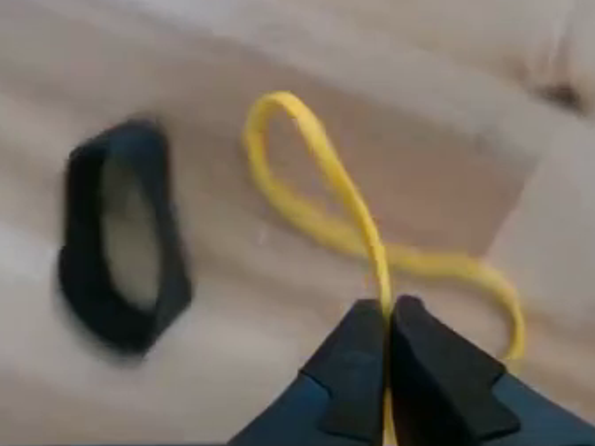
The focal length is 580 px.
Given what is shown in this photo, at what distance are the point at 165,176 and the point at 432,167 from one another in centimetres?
5.9

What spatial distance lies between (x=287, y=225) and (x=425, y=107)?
41mm

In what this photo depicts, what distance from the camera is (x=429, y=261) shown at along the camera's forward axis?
132 millimetres

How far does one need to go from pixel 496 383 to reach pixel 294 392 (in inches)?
0.97

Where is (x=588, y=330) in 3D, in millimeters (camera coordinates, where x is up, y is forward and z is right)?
(-26, 134, 71)

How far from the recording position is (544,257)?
0.418ft

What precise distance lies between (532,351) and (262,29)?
9.9 cm

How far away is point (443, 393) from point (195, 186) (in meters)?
0.082

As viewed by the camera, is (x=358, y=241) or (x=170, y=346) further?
(x=170, y=346)

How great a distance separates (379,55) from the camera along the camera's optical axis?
11.4 centimetres

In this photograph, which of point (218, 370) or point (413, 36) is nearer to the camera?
point (413, 36)

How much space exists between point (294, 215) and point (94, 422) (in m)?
0.093

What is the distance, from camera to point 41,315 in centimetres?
15.7

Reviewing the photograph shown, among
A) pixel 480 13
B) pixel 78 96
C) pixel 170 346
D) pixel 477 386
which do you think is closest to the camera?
pixel 477 386

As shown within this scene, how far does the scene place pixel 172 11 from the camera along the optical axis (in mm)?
116

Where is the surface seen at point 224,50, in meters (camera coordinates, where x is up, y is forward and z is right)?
(0.035, 0.118, -0.015)

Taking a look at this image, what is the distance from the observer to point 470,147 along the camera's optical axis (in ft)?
0.391

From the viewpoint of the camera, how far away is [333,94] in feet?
0.389

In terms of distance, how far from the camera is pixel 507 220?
0.125 meters

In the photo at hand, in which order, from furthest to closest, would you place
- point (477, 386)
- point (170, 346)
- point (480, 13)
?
point (170, 346) > point (480, 13) > point (477, 386)

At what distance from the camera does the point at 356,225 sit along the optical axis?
130mm

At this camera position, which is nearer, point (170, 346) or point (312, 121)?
point (312, 121)

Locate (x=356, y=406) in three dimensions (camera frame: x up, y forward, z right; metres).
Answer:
(-0.020, 0.064, 0.007)
